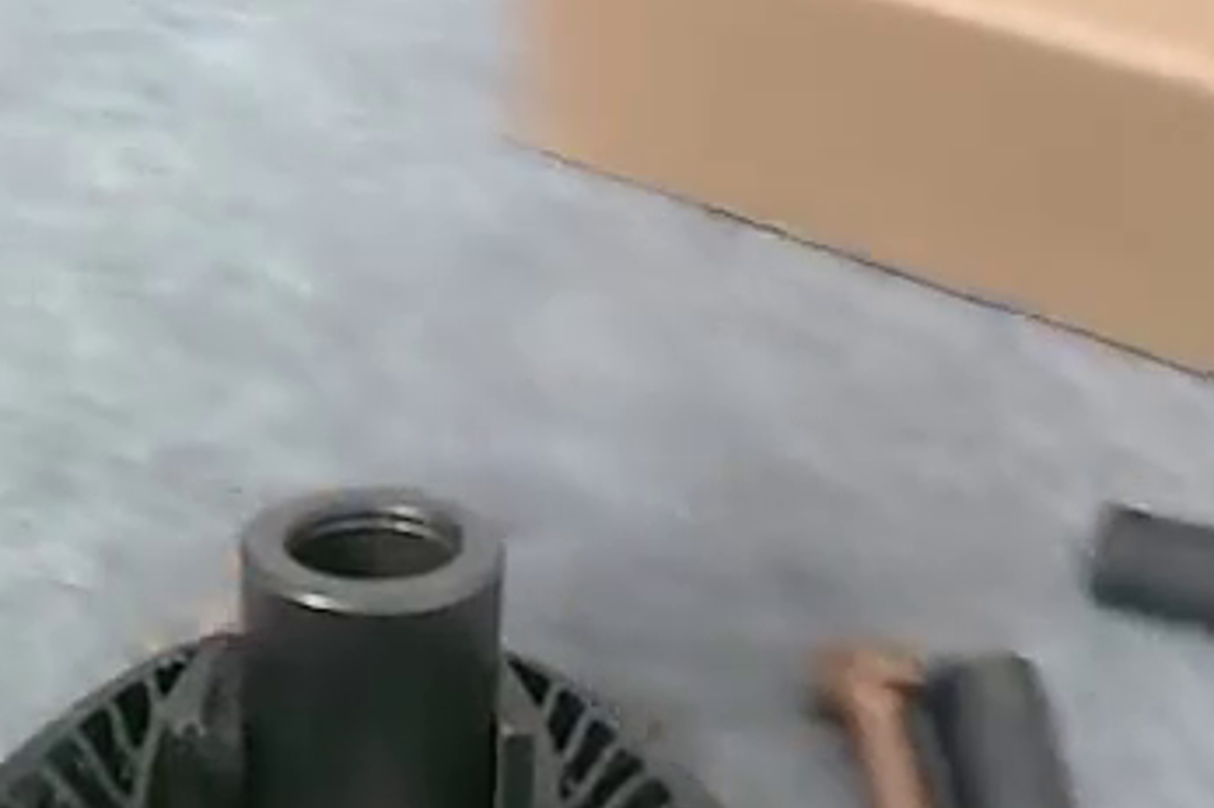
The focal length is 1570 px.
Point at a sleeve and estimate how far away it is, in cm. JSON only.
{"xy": [365, 722], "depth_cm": 11.5}
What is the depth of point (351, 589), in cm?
11.3
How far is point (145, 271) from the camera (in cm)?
33.4
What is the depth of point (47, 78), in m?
0.369
